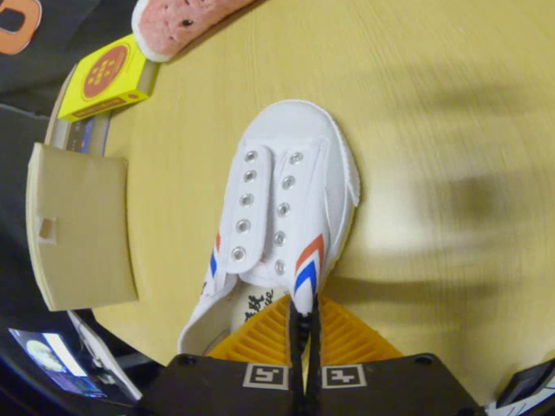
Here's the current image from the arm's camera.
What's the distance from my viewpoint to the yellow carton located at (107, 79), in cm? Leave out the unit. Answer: 33.9
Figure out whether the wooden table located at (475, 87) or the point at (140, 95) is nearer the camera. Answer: wooden table located at (475, 87)
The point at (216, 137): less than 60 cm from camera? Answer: Yes.
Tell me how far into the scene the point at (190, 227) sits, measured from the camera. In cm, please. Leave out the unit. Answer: 27.3
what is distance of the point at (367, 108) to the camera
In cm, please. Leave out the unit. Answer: 17.4
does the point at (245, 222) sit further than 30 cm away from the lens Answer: No.
